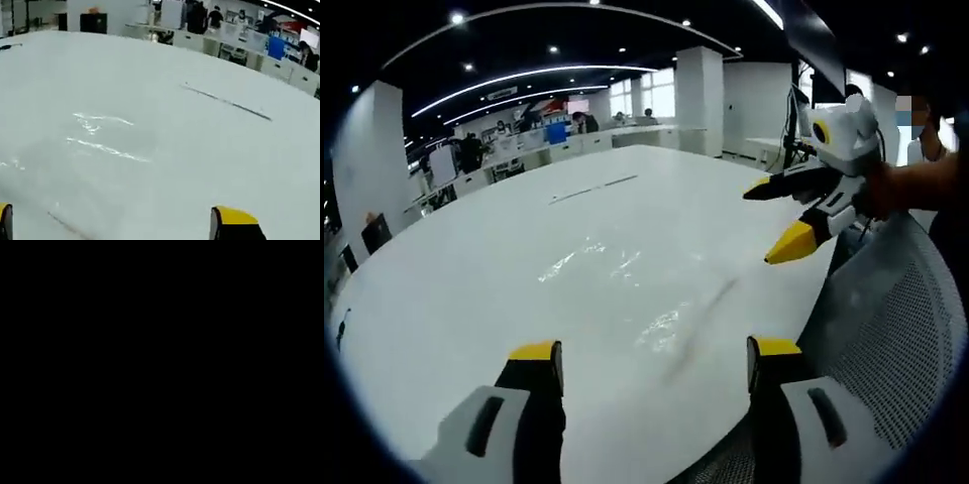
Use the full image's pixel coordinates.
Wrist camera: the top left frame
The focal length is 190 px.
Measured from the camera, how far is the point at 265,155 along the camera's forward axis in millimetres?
349

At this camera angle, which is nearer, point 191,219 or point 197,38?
point 191,219

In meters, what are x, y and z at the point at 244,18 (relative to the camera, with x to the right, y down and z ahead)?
(2.905, -3.064, 5.178)

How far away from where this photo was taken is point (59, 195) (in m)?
0.201

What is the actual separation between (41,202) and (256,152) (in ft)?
1.222

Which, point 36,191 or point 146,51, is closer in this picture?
point 36,191

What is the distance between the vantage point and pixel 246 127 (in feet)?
1.420

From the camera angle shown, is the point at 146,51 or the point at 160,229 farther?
the point at 146,51

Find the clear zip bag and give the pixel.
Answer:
[82,173]

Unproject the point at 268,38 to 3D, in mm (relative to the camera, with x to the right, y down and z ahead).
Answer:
(1616, -1085, 2267)

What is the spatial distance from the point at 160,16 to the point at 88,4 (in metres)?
1.152

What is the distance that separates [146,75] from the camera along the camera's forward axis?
61.4 centimetres

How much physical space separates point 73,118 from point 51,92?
14.7 centimetres

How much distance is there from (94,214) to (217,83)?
1.980ft

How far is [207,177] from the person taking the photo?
0.917 ft

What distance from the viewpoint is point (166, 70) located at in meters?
0.700

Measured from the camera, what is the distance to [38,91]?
41.5 centimetres

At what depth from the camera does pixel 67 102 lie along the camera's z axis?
393 mm
